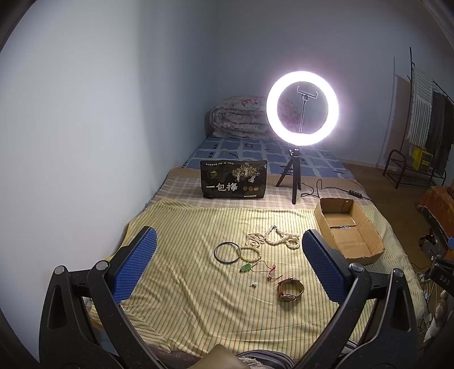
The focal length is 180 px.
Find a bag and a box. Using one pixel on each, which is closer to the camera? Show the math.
Bag: pixel (233, 179), depth ~ 63.4 cm
Box: pixel (350, 231), depth ~ 47.1 cm
Comparison: 47.1 < 63.4
Answer: box
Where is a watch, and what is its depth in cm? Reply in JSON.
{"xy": [290, 289], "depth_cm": 33.7}
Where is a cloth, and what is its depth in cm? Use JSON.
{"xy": [199, 306], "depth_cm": 30.5}
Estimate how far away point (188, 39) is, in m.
0.756
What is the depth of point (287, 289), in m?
0.339
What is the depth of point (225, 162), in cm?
61.0
